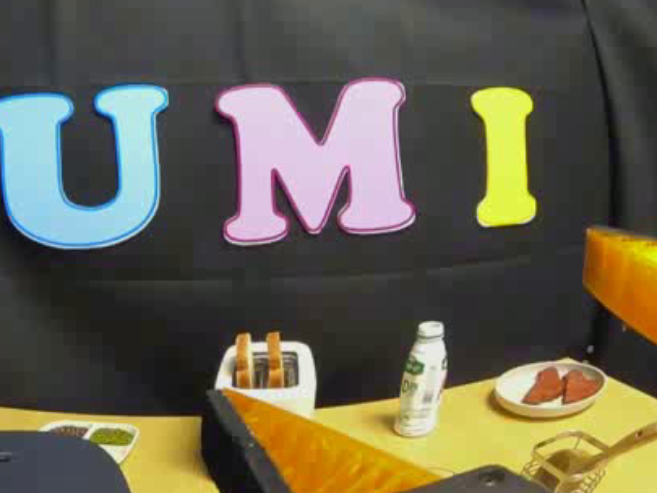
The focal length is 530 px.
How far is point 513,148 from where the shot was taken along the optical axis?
101.2 cm

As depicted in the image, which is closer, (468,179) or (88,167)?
(88,167)

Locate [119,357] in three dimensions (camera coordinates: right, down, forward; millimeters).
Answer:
(-354, 236, 861)

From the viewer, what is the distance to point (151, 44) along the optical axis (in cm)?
82.3

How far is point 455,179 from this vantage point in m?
0.998

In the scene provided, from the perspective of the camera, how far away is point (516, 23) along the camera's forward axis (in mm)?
1040

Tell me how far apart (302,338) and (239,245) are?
228 millimetres

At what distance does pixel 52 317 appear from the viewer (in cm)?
81.2

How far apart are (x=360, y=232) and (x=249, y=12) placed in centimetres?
50.3

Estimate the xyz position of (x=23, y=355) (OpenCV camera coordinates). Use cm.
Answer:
(-51.6, 24.6, 79.8)

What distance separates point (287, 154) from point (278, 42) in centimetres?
23.5

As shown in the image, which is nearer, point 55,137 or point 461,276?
point 55,137

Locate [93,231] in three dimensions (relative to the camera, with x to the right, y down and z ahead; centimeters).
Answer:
(-40.0, -2.5, 82.3)

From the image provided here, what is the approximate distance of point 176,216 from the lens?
868 millimetres

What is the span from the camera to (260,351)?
71.6 centimetres

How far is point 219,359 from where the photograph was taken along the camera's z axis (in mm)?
918

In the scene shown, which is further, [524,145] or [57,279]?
[524,145]

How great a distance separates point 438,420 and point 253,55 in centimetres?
79.3

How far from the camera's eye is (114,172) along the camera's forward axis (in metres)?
0.827

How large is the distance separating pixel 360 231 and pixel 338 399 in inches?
13.92

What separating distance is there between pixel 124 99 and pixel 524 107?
816 millimetres
